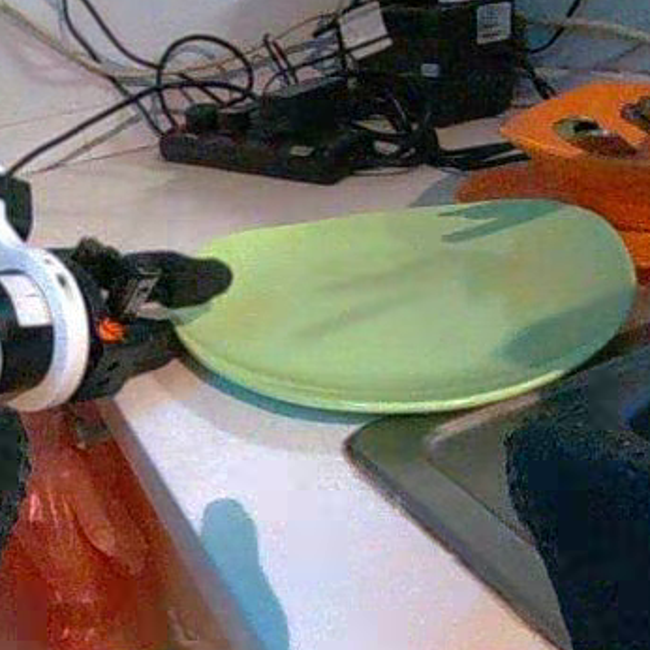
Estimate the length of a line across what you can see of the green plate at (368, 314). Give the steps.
Real size ≈ 21.0 cm
Opposite edges: (179, 332), (633, 290)
Apparent size = √((633 - 179)² + (332 - 290)²) = 456 px
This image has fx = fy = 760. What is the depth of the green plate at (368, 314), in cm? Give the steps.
Distance from the camera = focal length × real size / apparent size = 760 × 21.0 / 456 = 35.0 cm
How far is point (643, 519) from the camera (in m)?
0.073
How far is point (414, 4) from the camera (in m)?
0.736
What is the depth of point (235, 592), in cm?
23.5
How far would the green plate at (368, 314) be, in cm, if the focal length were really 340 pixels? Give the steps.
Distance from the camera = focal length × real size / apparent size = 340 × 21.0 / 456 = 15.7 cm
